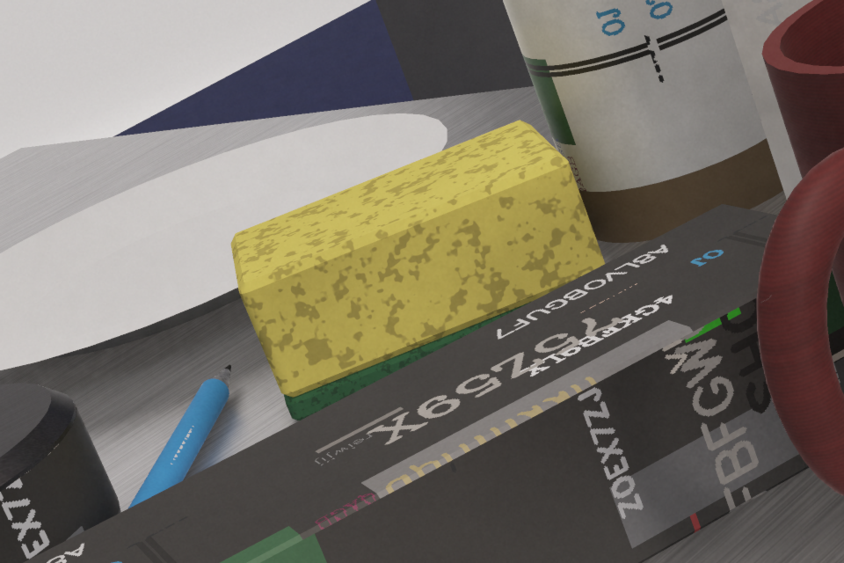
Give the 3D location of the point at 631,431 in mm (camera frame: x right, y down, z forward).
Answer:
(37, 26, 348)

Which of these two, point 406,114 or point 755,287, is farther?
point 406,114

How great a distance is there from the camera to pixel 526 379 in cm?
35.5

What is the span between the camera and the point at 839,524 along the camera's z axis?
34.0 cm

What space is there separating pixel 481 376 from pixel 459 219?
0.387 feet

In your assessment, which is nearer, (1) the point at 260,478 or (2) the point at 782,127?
(1) the point at 260,478

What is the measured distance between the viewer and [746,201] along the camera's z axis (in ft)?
1.681

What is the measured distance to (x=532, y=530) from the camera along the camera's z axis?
343mm

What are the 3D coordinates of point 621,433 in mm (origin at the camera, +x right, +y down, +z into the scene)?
(35, 26, 347)

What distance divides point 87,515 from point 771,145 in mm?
173

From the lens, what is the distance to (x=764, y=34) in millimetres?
432

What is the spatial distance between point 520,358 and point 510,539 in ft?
0.129

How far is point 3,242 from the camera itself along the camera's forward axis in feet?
2.694

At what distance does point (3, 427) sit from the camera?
0.447m

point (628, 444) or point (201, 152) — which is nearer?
point (628, 444)

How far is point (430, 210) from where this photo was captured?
0.479 metres

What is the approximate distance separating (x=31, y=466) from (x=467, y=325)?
0.116m
